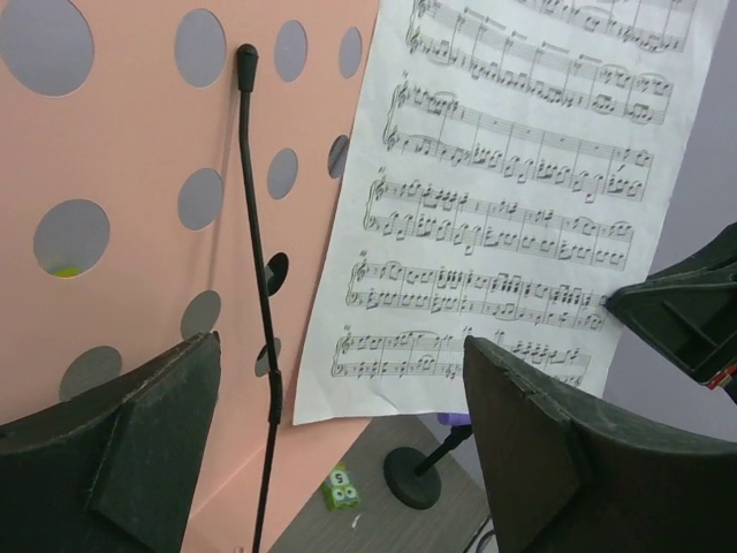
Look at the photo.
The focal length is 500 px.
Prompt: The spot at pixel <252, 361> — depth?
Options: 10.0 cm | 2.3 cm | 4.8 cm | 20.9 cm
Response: 20.9 cm

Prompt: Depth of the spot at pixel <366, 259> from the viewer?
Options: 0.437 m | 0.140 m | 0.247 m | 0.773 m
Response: 0.247 m

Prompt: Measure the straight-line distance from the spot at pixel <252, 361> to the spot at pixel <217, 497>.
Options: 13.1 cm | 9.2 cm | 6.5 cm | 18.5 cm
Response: 6.5 cm

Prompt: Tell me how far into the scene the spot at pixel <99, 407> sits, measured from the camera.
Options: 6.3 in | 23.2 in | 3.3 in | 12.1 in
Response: 3.3 in

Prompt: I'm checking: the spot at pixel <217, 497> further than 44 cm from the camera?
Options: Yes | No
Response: No

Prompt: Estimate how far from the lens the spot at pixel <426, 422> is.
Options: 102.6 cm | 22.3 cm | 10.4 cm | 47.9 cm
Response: 102.6 cm

